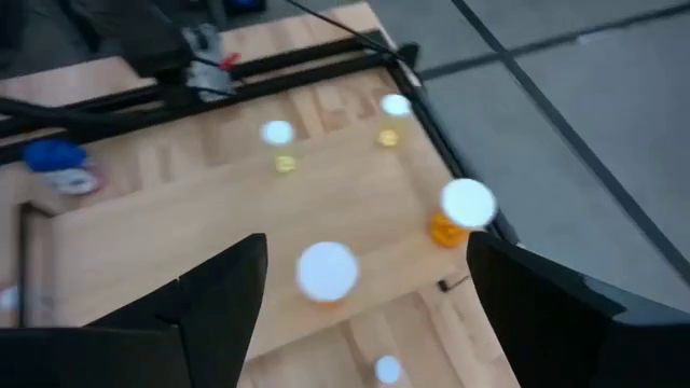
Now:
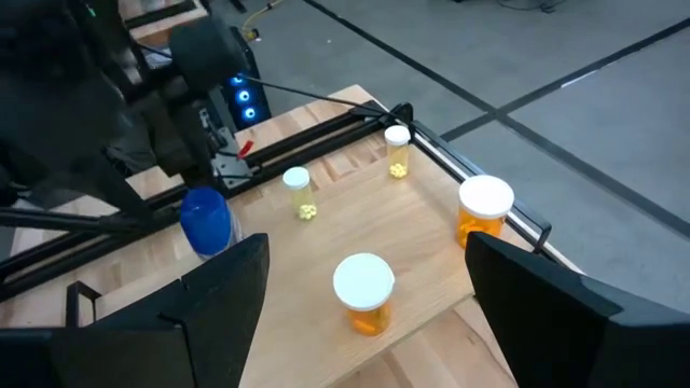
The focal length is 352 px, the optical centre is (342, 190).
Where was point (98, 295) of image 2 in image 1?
[55, 214]
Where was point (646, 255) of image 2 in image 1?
[591, 228]
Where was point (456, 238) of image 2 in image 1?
[428, 227]
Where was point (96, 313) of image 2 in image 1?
[51, 234]
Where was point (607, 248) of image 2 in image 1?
[561, 214]
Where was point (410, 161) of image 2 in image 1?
[402, 131]
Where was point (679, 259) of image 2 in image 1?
[617, 236]
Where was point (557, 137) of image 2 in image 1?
[555, 95]
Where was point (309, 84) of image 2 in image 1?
out of view
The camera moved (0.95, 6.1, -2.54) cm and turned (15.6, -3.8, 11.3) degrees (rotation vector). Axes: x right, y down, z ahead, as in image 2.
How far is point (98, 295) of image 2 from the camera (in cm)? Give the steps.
Match in image 1: (55, 214)
Lens distortion: small
With the camera's turn undone = (55, 214) rotated by (-15.6, 3.8, -11.3) degrees = (91, 367)
Shift in y = 367 - 295 = 72 px
Pixels from centre = 367 - 190 = 177 px
Depth = (focal length × move down - pixels from centre × move ahead) / shift = (352 × 6.1 - 177 × (-2.54)) / 72 = (2147.2 - (-449.58)) / 72 = 2596.78 / 72 = 36.1 cm
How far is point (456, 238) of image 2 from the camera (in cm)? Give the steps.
Match in image 1: (428, 227)
Lens distortion: small
With the camera's turn undone = (428, 227) rotated by (-15.6, 3.8, -11.3) degrees = (476, 308)
Shift in y = 308 - 238 = 70 px
Pixels from centre = 308 - 190 = 118 px
Depth = (focal length × move down - pixels from centre × move ahead) / shift = (352 × 6.1 - 118 × (-2.54)) / 70 = (2147.2 - (-299.72)) / 70 = 2446.92 / 70 = 35.0 cm
